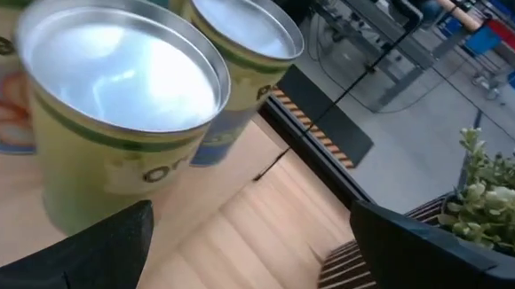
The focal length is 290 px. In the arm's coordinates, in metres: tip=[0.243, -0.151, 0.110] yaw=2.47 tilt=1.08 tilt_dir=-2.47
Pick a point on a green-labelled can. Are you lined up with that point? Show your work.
Green-labelled can: pixel (125, 115)
Going straight down, the gripper lands at: (177, 288)
Error right in the image ≈ -0.054 m
Error up in the image ≈ 0.017 m
Image right, in the arm's axes = (cos(yaw), sin(yaw)) = (cos(2.47), sin(2.47)) = (-0.783, 0.622)
Image up, in the arm's axes = (-sin(yaw), cos(yaw)) = (-0.622, -0.783)
Move = error right · image right + error up · image up = -0.054 · (-0.783, 0.622) + 0.017 · (-0.622, -0.783) = (0.032, -0.047) m
Target = tip + move = (0.243, -0.151) + (0.032, -0.047) = (0.275, -0.198) m
Distance to move = √(0.032² + (-0.047)²) = 0.057 m
Lined up (within 0.02 m)? 0.057 ≥ 0.02, so no
